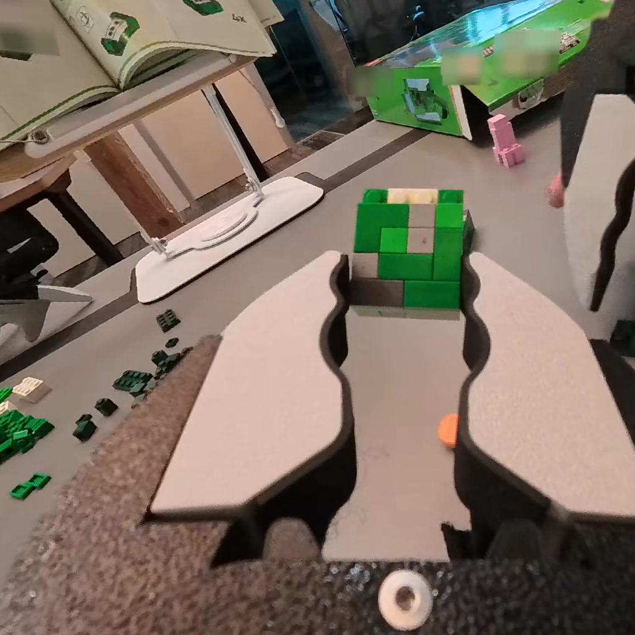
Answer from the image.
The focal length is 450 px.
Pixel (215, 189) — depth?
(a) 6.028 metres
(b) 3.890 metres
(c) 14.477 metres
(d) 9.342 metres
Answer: (b)
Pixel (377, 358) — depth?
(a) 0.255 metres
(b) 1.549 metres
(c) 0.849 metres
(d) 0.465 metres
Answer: (a)
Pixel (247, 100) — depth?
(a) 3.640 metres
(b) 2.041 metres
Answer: (a)
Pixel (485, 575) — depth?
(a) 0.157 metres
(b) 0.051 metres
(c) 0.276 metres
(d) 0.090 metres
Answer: (b)
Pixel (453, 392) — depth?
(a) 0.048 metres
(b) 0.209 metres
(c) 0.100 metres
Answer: (b)
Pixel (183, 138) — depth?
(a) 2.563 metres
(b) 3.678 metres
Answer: (b)
